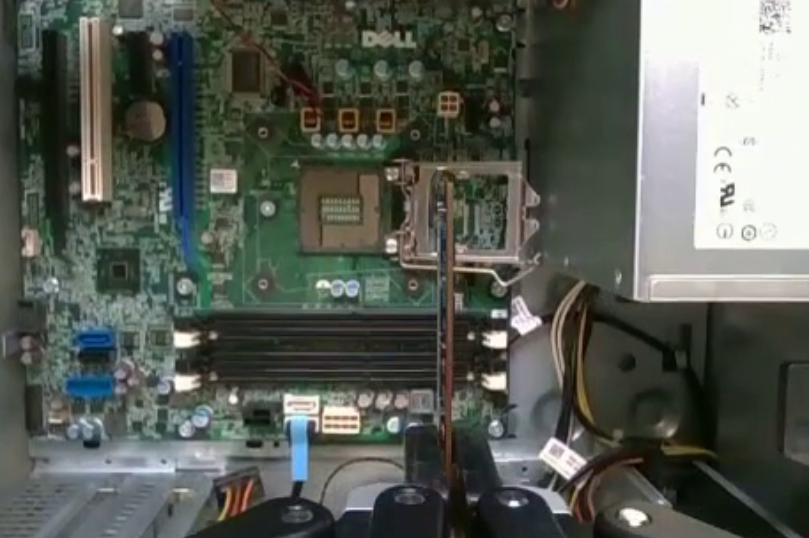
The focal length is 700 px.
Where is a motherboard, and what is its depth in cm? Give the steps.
Pixel: (236, 144)
Opposite edges: (23, 195), (533, 200)
Span in the image = sqrt((533 - 23)**2 + (200 - 195)**2) = 510 px
Real span ~ 24.7 cm
Distance from the camera = focal length * real span / span in the image = 700 * 24.7 / 510 = 33.9 cm
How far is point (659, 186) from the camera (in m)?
0.209
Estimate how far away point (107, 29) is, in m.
0.330
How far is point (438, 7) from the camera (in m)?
0.341
